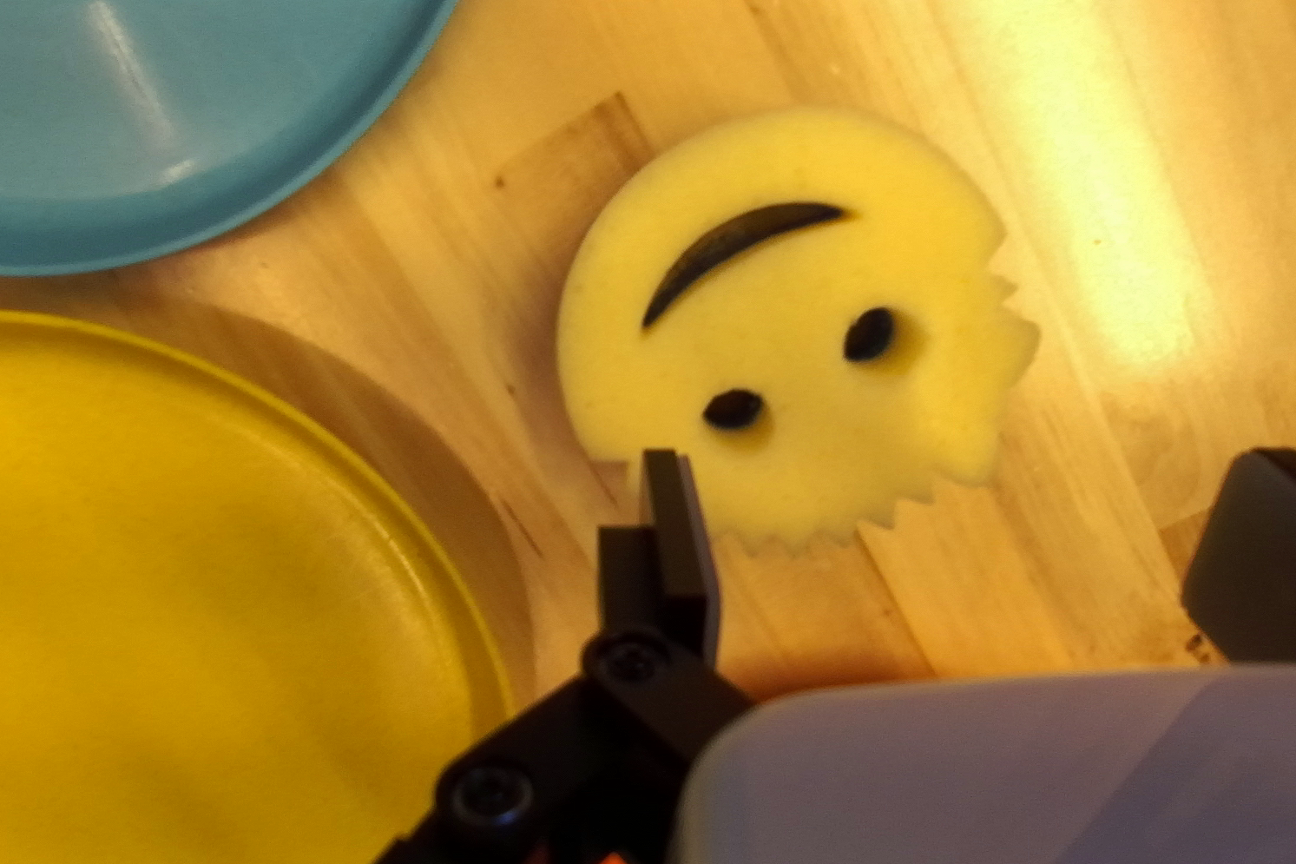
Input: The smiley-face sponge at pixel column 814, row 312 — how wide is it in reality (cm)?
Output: About 10 cm, judging by the image.
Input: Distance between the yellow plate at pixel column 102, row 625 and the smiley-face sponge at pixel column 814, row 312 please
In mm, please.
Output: Somewhere around 217 mm.
